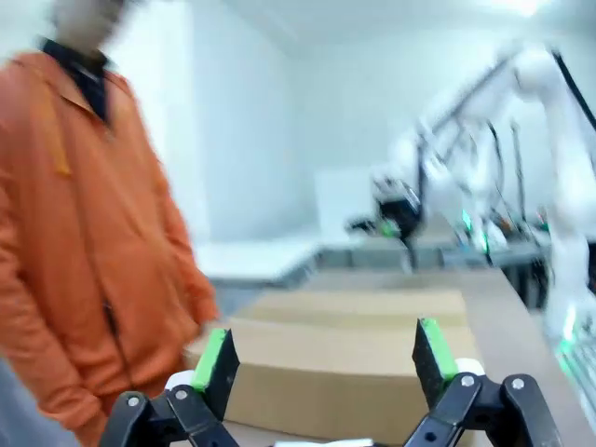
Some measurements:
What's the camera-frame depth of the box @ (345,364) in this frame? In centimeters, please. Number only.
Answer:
33.4
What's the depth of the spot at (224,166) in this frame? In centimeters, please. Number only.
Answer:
215.3
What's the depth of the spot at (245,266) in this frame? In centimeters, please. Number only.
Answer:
124.3
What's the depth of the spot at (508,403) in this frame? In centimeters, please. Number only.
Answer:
7.6
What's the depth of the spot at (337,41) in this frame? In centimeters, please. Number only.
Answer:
297.4
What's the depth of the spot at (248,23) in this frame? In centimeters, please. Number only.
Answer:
237.6
